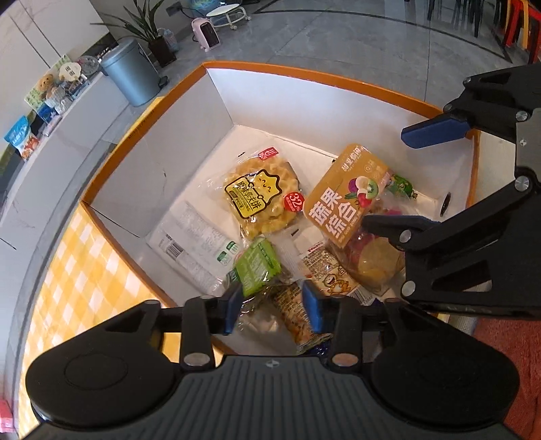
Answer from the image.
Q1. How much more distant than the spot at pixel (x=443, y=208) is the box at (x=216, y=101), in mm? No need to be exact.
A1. 109

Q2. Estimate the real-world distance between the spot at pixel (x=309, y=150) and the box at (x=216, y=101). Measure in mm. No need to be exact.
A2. 138

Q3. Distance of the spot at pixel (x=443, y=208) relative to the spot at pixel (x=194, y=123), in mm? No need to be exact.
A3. 290

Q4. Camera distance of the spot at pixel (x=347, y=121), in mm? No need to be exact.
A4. 221

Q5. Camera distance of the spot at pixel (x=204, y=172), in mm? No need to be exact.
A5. 321

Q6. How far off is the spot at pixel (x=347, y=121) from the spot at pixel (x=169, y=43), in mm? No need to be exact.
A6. 1921

